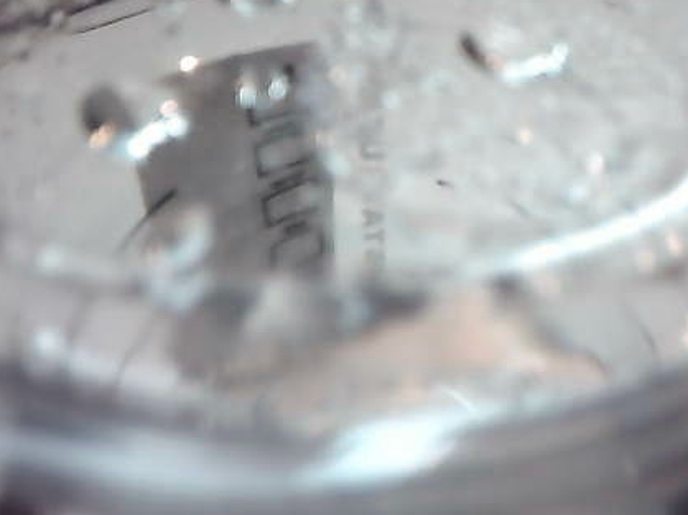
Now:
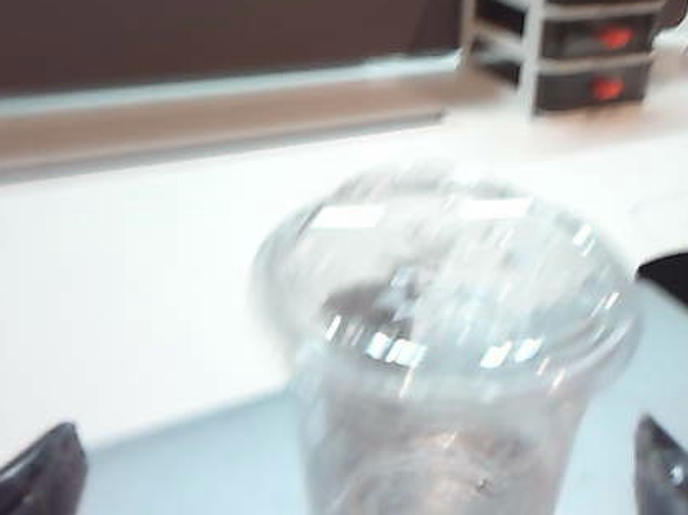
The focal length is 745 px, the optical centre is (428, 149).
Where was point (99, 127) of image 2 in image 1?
out of view
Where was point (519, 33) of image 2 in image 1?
out of view
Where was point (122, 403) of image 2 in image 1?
out of view
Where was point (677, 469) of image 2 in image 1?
on the gripper
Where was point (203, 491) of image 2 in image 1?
out of view
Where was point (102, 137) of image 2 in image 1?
out of view
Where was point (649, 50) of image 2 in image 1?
out of view
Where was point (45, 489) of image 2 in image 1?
on the gripper
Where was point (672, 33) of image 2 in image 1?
out of view
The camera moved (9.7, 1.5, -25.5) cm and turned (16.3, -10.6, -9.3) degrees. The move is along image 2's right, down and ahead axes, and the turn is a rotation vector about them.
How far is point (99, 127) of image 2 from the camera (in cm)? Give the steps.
Same point in image 1: out of view, so can't triangulate
Depth ≈ 61.5 cm
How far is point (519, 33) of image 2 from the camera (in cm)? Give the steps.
Same point in image 1: out of view, so can't triangulate
Depth ≈ 69.4 cm
